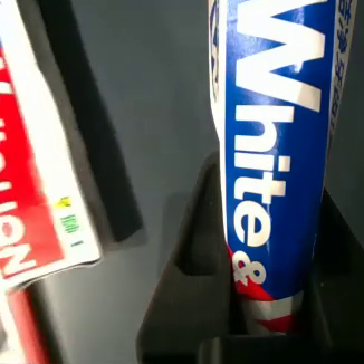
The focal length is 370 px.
### what is distance of the white box at <278, 120> to the camera
Answer in mm.
60mm.

### How far is the surface at <110, 142> from the white box at <278, 120>? Answer in mm.
142mm.

### How far off is the surface at <6, 14> from whoever took this picture? Answer in mm.
145mm.

### Is the surface at <88, 111> less than 470mm from the camera?
Yes.

### Determine whether the surface at <17, 186> is positioned at a distance of less than 70mm from the camera.
No.

### distance camera the surface at <110, 142>
Answer in mm.
192mm.

